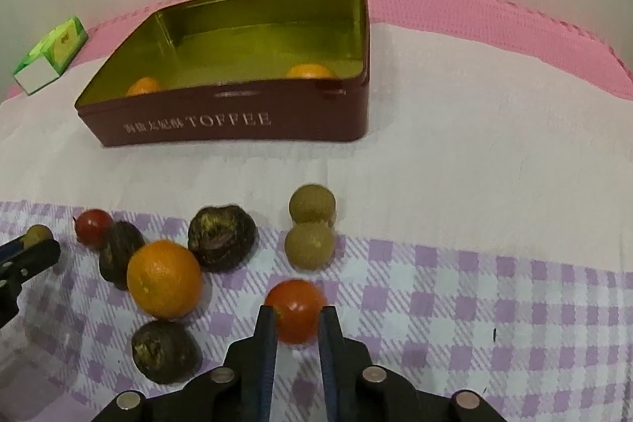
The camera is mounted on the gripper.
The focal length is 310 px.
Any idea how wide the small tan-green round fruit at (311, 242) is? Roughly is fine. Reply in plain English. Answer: Close to 25 millimetres.
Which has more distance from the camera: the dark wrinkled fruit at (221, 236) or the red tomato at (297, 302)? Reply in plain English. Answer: The dark wrinkled fruit, by depth.
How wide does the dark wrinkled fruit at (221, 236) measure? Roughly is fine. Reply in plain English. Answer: Roughly 37 millimetres.
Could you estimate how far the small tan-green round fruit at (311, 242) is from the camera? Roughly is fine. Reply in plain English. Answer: I'd say 150 millimetres.
